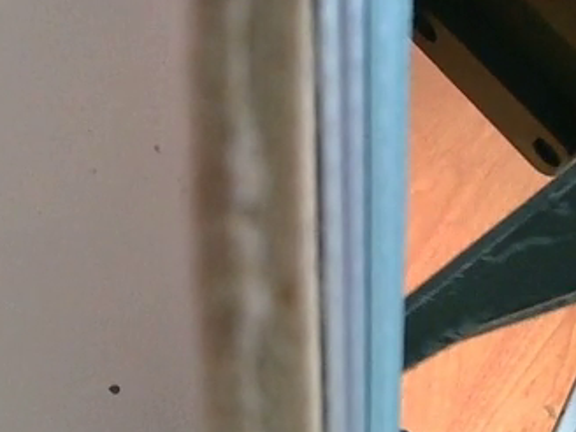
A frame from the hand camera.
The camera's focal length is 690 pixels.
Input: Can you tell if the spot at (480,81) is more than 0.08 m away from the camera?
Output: yes
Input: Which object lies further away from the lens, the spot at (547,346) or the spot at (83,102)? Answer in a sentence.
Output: The spot at (547,346) is further away.
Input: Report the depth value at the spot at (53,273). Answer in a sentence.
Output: It's 0.122 m away.
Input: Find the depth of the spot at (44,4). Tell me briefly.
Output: 0.113 m from the camera.
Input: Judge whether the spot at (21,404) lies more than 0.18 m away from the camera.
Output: no
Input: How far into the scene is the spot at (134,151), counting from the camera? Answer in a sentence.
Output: It's about 0.115 m away.
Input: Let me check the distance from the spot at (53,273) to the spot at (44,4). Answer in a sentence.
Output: The distance is about 0.045 m.
